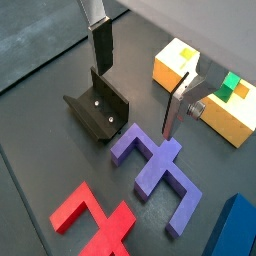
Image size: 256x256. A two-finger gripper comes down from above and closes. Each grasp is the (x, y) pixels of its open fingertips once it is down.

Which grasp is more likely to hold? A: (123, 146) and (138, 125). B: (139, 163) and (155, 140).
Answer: B

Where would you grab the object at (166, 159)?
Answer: [[137, 165], [160, 200]]

